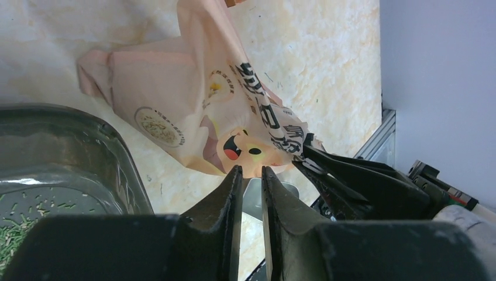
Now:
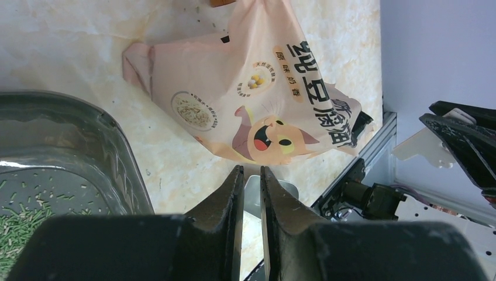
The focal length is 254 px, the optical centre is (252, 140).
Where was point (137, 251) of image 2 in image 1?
on the gripper
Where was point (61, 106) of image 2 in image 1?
[61, 118]
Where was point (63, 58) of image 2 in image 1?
[61, 66]
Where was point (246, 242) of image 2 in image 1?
[247, 243]
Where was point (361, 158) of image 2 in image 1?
[361, 156]
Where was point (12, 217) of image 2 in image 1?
[13, 228]
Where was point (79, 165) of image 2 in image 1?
[81, 181]
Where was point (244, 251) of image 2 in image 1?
[245, 252]
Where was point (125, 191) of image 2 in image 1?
[128, 202]
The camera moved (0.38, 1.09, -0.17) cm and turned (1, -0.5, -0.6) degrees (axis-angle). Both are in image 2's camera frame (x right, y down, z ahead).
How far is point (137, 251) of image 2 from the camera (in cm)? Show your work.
Match in image 1: it moves with the camera, so can't triangulate
Depth by eye ≈ 3.1 cm
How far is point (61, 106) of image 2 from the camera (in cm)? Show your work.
Match in image 1: (61, 118)
Lens distortion: small
Corrected for the turn = (61, 118) rotated by (-1, 0.5, 0.6) degrees = (65, 121)
Disparity in y = 121 − 106 = 15 px
Pixels from centre = 121 − 140 = -19 px
Depth = (focal length × move down − pixels from centre × move ahead) ÷ disparity = (254 × 1.09 − (-19) × (-0.17)) ÷ 15 = (276.86 − 3.23) ÷ 15 = 273.63 ÷ 15 = 18.2 cm
